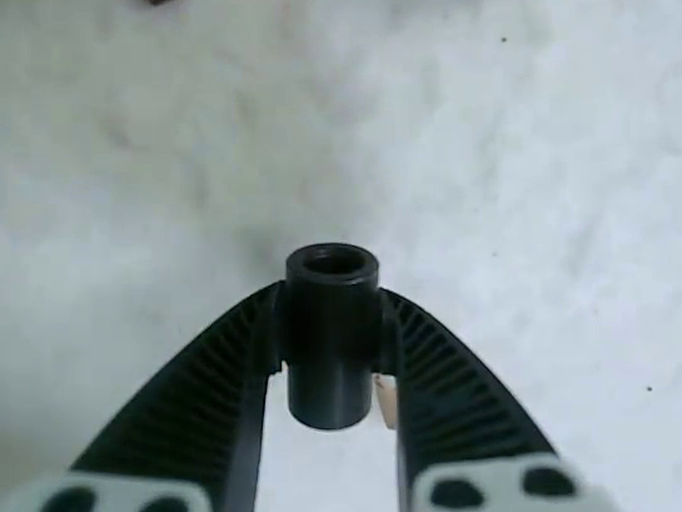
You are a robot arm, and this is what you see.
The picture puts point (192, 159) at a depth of 5.6 inches.
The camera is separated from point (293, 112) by 5.5 inches.
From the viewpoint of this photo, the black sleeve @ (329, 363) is 4.9 inches away.
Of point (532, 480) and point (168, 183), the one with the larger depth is point (168, 183).
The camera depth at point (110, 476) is 3.2 inches.
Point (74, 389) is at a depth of 6.3 inches.
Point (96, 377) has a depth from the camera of 6.3 inches.
